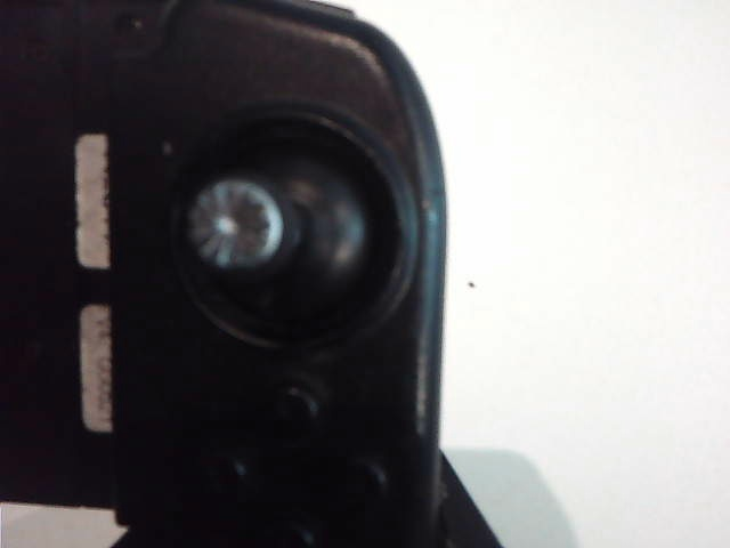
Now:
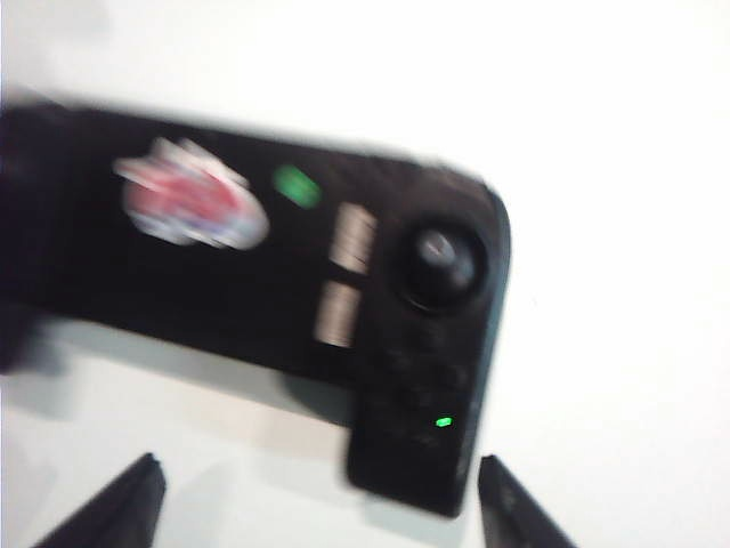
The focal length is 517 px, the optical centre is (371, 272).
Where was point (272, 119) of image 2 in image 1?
out of view
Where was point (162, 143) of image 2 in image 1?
out of view
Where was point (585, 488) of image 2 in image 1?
out of view
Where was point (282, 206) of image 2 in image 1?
out of view
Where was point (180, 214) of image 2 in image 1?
out of view
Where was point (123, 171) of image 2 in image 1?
out of view
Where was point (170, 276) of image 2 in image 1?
out of view
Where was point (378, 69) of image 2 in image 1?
out of view
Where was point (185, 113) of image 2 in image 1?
out of view
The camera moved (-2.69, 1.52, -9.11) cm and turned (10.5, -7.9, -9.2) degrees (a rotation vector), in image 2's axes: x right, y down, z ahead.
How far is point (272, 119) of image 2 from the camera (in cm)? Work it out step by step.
Match in image 1: out of view, so can't triangulate
Depth ≈ 20.9 cm
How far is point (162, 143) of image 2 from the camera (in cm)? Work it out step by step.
Match in image 1: out of view, so can't triangulate
Depth ≈ 19.7 cm
